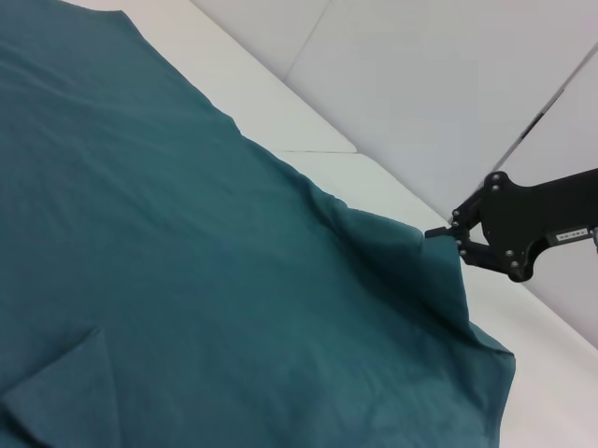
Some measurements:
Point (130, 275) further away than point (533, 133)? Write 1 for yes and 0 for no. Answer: 0
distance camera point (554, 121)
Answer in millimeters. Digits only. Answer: 785
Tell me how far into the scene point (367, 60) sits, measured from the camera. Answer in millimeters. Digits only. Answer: 925
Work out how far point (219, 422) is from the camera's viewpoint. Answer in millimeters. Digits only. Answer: 310
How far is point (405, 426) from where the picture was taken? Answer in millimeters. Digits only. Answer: 399
